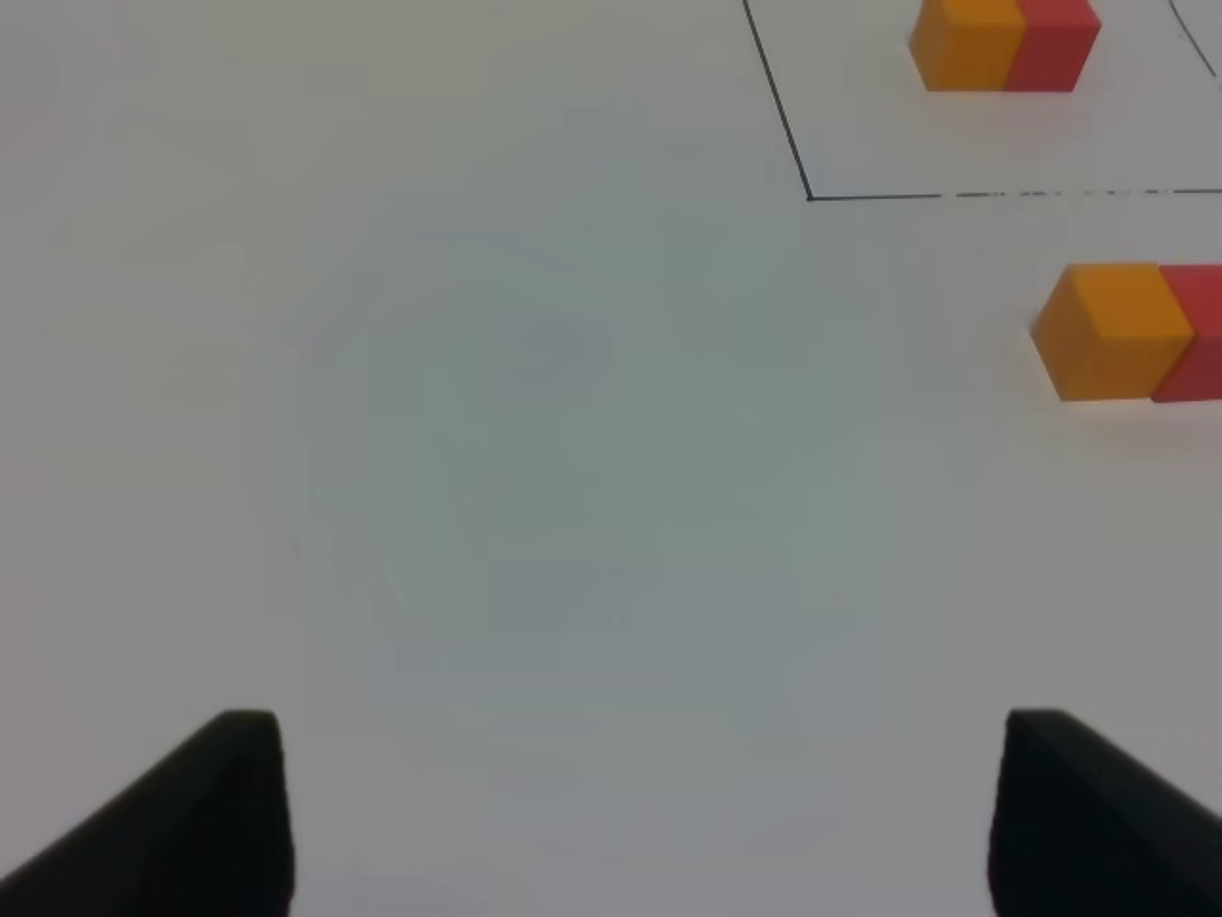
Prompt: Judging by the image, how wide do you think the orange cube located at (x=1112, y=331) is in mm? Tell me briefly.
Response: The physical width of the orange cube located at (x=1112, y=331) comes out to 50 mm.

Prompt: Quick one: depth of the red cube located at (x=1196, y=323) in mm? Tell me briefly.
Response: The red cube located at (x=1196, y=323) is at a depth of 371 mm.

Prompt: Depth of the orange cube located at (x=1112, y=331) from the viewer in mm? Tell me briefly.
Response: The orange cube located at (x=1112, y=331) appears at a camera distance of 370 mm.

